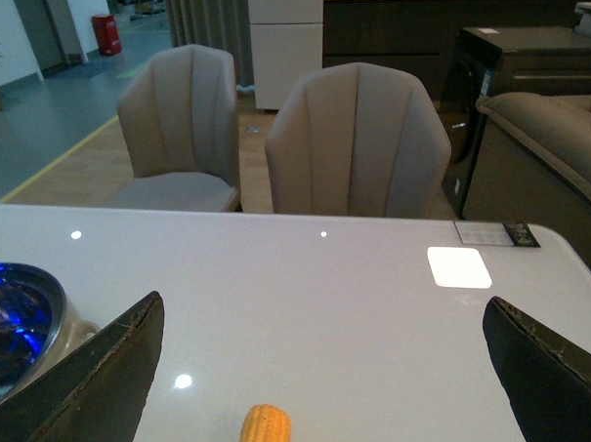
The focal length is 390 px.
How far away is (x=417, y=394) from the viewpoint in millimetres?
461

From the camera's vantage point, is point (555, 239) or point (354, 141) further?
point (354, 141)

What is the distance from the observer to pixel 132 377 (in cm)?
8.2

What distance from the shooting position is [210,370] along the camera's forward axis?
0.489 metres

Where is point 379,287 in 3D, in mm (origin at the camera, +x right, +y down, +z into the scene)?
(134, 106, 623)

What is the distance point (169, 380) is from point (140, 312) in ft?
1.451

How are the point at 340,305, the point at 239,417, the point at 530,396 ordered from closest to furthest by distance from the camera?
the point at 530,396 < the point at 239,417 < the point at 340,305

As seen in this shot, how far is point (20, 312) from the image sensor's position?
1.442 ft

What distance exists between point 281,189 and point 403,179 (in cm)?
33.6

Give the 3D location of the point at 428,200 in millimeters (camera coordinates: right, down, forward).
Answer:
(359, -56, 1053)

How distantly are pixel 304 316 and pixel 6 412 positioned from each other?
1.718ft

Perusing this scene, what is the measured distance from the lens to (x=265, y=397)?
0.454 meters

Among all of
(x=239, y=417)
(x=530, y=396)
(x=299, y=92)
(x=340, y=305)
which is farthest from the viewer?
(x=299, y=92)

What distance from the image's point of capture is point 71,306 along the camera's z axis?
401 millimetres

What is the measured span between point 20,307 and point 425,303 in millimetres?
536

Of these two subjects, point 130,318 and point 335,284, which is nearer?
point 130,318

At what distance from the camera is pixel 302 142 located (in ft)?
3.445

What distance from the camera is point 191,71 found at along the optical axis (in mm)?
1306

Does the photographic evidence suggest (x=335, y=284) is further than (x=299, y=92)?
No

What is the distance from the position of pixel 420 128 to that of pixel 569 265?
0.485 meters

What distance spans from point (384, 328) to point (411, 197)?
59.6 cm

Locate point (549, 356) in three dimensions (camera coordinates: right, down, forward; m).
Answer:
(0.051, 0.027, 0.078)

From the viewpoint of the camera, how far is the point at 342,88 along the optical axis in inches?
40.47
